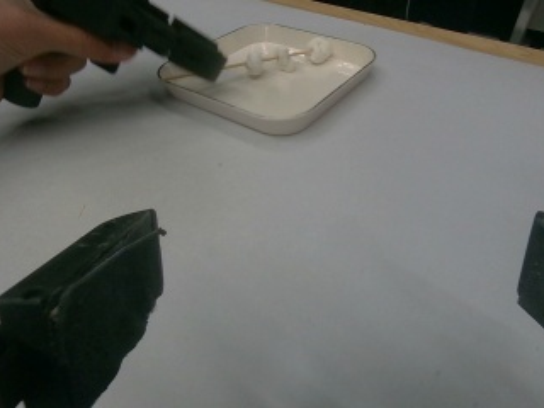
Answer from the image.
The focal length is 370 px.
Along the optical axis, point (x=255, y=109) is offset behind point (x=424, y=371) by 15.2 cm.
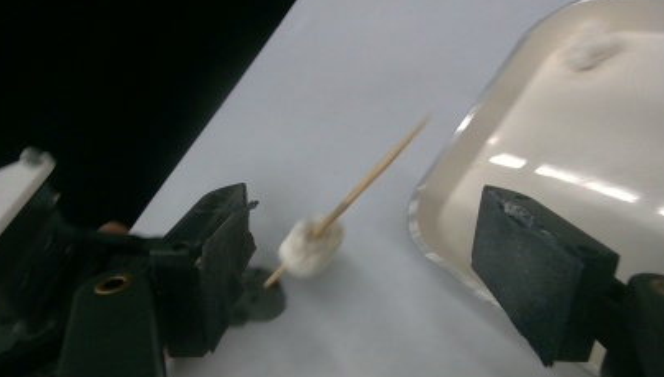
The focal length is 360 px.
Along the optical axis, point (x=183, y=69) is offset behind point (x=293, y=364) by 27.0 cm.
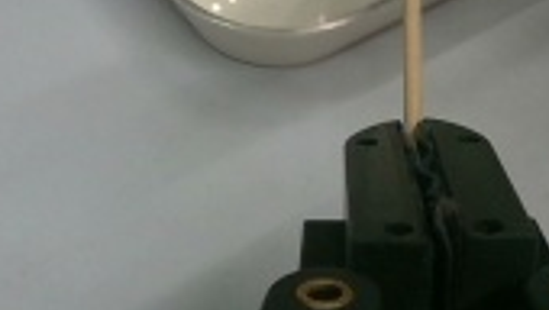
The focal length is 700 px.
Along the optical axis, point (x=211, y=62) is offset behind point (x=360, y=163) by 9.4 cm.
